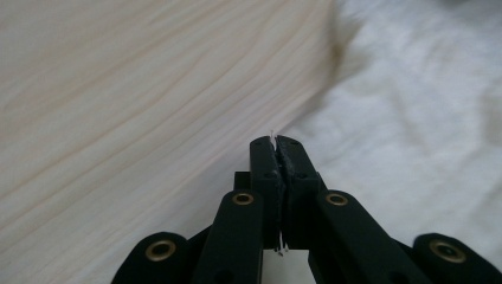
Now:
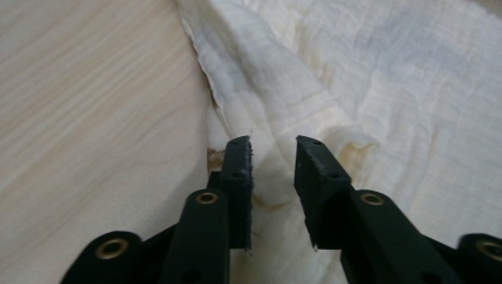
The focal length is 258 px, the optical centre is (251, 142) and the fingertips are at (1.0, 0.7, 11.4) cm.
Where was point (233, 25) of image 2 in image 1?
[443, 91]
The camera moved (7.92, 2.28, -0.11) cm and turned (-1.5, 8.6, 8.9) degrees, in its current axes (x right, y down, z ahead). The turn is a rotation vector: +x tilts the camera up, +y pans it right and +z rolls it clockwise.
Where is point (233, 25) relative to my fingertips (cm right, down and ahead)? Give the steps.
Same point in image 1: (443, 91)
Lens distortion: small
Corrected for the turn = (443, 91) rotated by (1.5, -8.6, -8.9) degrees = (380, 65)
Parallax in x = 380 - 233 = 147 px
Pixels from centre = 380 - 251 = 129 px
Depth = (focal length * move right - pixels from centre * move ahead) / parallax = (258 * 7.92 - 129 * (-0.11)) / 147 = (2043.36 - (-14.19)) / 147 = 2057.55 / 147 = 14.0 cm
Right of the camera = (x - centre x) * depth / focal length = (233 - 251) * 14.0 / 258 = -1.0 cm
Down from the camera = (y - centre y) * depth / focal length = (25 - 142) * 14.0 / 258 = -6.3 cm
Offset = (right, down, depth) - fingertips = (-1.0, -6.3, 14.0) - (1.0, 0.7, 11.4) = (-2.0, -7.0, 2.6) cm
If I closed now, would that point be between the fingertips? no
